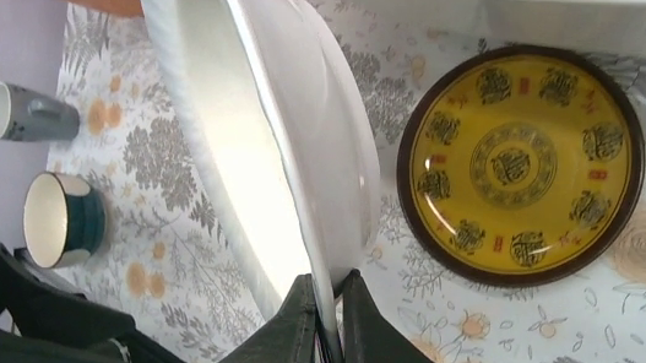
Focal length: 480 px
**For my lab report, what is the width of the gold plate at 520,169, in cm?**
15.0 cm

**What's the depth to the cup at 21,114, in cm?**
56.6 cm

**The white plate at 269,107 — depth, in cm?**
10.7 cm

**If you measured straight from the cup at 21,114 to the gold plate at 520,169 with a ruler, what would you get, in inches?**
22.2 in

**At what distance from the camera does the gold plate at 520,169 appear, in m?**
0.308 m

